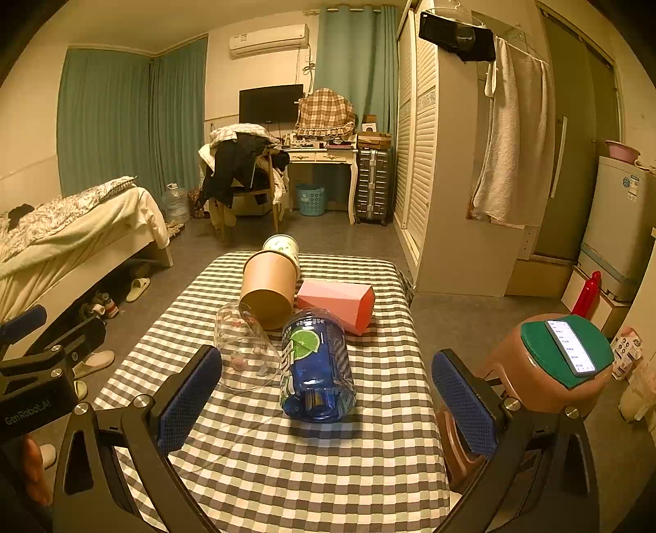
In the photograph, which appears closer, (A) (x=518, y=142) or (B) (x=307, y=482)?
(B) (x=307, y=482)

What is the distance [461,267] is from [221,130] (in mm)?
1713

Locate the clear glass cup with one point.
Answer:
[246,353]

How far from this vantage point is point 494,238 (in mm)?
1115

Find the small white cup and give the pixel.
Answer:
[282,247]

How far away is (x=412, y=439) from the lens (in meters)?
0.19

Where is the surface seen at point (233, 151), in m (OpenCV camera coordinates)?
(-0.600, -0.784, 1.391)

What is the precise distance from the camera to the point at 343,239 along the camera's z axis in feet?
6.49

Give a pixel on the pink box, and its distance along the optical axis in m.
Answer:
[340,306], 0.309 m

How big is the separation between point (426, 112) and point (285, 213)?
1.72m

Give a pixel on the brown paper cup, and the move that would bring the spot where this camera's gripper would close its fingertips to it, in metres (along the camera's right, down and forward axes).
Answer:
[269,289], offset (-0.073, -0.018, 0.175)

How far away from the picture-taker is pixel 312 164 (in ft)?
8.04

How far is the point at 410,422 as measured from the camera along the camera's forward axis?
0.21 meters

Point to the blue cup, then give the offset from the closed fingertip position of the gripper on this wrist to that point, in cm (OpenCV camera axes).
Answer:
(316, 365), offset (-1.1, 4.1, 7.7)

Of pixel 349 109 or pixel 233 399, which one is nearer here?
pixel 233 399

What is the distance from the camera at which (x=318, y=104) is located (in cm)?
210.3

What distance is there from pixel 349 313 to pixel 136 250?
1.49m

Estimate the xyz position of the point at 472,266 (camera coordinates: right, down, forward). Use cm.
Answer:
(77.9, -4.5, 121.1)

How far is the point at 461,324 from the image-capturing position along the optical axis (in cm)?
108.3

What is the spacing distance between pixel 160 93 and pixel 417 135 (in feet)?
10.96

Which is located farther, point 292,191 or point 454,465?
point 292,191

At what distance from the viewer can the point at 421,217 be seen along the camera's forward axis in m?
1.46
